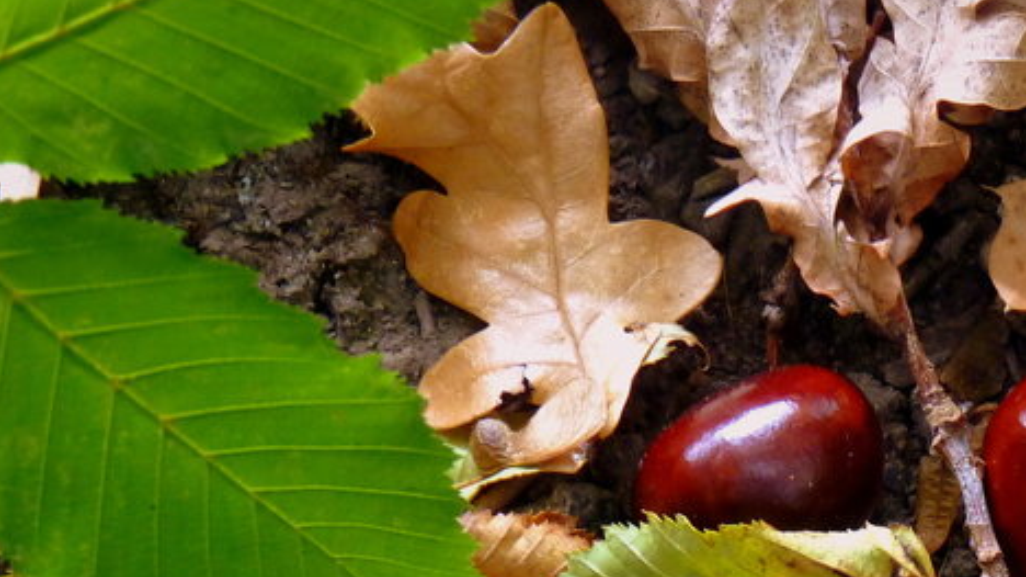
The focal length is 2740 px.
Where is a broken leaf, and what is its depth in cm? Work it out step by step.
Pixel: (531, 249)
Edge pixels: (476, 51), (584, 459)
Span in the image = sqrt((584 - 476)**2 + (459 - 51)**2) = 422 px
Actual span ~ 5.4 cm
Depth = focal length * actual span / span in the image = 2740 * 5.4 / 422 = 35.1 cm
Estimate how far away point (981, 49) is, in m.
0.349
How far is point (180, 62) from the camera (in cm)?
24.9
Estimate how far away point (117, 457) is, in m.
0.256
